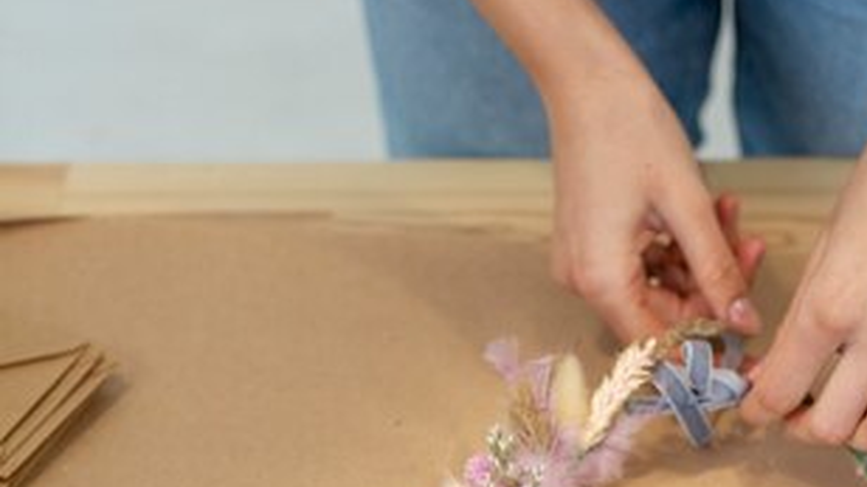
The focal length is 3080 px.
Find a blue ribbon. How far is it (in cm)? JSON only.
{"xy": [696, 387], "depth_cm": 130.1}
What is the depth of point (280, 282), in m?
1.407
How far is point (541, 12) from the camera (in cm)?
132.7
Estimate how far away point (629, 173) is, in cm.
132.6
